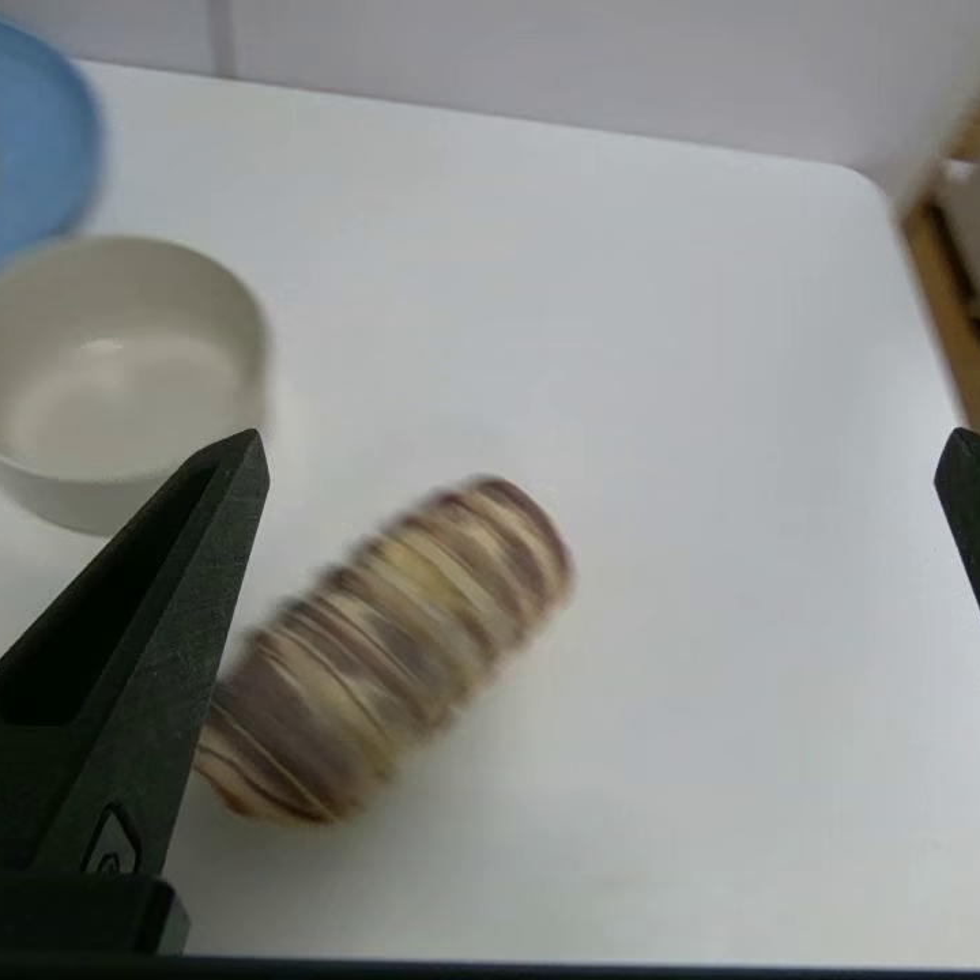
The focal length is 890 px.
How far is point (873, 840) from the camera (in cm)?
33.4
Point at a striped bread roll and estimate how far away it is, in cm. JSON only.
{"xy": [368, 662], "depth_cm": 29.0}
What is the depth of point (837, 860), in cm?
32.7
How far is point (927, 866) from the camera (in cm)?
33.2
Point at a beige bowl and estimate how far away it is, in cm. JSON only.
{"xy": [108, 338], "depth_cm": 37.6}
